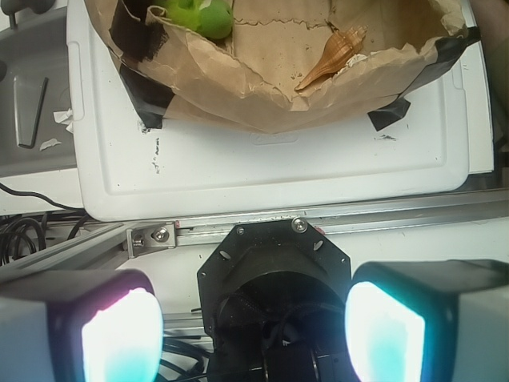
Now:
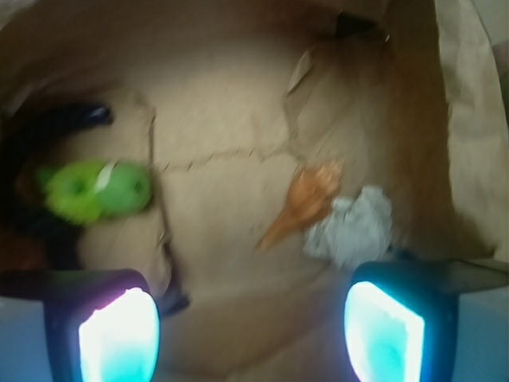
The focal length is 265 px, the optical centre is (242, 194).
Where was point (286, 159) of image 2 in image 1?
[325, 30]
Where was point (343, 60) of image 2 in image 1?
out of view
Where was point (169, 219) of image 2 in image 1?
[237, 56]
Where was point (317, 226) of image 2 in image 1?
[343, 66]
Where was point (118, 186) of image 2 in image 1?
[215, 12]
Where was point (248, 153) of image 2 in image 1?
[299, 21]
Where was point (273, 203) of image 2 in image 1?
[312, 58]
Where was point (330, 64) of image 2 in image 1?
out of view
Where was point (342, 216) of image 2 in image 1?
[361, 57]
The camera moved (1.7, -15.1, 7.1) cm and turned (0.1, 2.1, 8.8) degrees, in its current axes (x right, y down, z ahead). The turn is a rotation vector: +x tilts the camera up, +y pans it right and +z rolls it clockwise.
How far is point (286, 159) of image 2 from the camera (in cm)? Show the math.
Same point in image 1: (325, 30)
Lens distortion: too large to triangulate
Depth ≈ 19.3 cm
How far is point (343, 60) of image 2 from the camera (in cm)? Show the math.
Same point in image 1: out of view, so can't triangulate
Depth ≈ 18.2 cm
